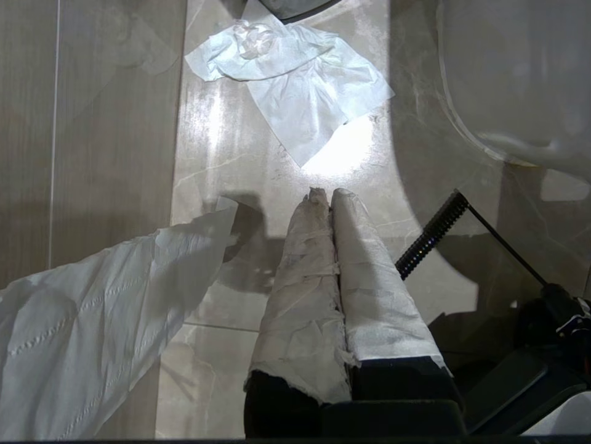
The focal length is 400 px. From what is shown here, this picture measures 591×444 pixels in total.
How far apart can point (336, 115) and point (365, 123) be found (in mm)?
46

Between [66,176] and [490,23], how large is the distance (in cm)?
45.8

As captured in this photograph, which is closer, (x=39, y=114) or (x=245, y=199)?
(x=39, y=114)

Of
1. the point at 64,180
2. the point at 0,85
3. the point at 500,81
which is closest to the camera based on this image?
the point at 0,85

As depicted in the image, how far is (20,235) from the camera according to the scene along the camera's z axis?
0.270 metres

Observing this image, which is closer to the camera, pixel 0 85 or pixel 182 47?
pixel 0 85

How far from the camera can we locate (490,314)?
24.09 inches

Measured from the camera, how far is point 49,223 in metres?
0.302

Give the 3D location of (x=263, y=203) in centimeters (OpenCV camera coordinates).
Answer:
(-4.5, -2.7, 56.9)

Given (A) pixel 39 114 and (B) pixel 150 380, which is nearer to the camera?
(A) pixel 39 114

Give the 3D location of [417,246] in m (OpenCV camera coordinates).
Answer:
(0.180, 0.036, 0.590)

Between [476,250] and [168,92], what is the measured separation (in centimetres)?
48.7

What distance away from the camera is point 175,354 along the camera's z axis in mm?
593

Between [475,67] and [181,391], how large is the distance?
0.608 m

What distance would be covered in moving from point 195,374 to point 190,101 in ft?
1.315

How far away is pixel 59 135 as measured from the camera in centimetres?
30.0

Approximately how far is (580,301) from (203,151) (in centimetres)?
50.5

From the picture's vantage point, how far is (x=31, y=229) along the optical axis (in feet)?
0.923

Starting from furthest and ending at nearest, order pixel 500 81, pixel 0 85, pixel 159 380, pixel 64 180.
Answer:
pixel 159 380 → pixel 500 81 → pixel 64 180 → pixel 0 85

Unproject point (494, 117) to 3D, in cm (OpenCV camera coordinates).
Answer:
(24.9, -13.1, 50.2)

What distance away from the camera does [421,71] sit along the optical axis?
55.7 centimetres

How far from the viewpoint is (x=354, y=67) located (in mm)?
544

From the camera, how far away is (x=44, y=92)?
0.908 feet
